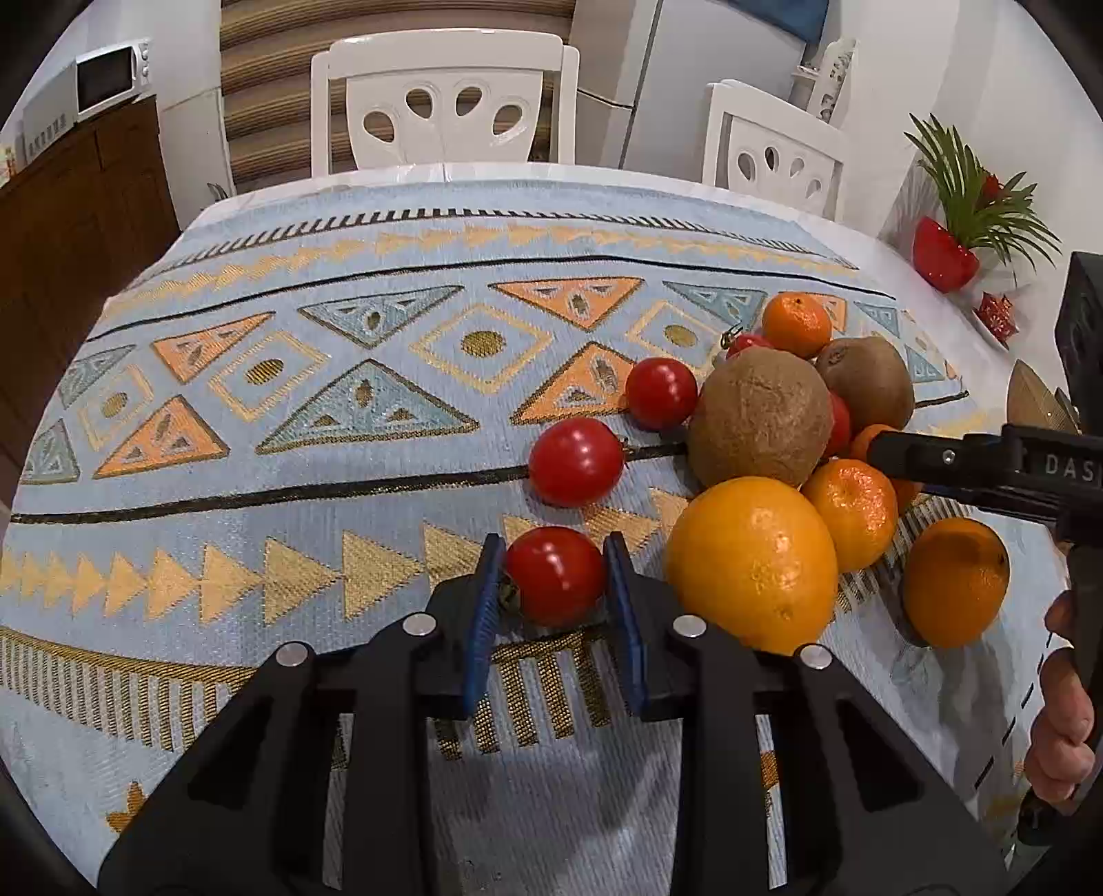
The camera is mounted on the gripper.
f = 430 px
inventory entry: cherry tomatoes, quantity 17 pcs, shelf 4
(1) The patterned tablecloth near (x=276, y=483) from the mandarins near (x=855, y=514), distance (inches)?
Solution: approximately 8 inches
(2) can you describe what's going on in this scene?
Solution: a black gripper is reaching for a small red tomato on a table covered with a blue patterned cloth. a pile of mixed fruit sits to the right, near a second gripper and someone's hand. white chairs, a microwave and a potted plant are in the background.
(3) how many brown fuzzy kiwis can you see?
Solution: two kiwis
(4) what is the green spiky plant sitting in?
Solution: the green spiky plant is in a red pot.
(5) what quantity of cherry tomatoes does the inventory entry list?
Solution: the entry lists 17 pcs of cherry tomatoes.
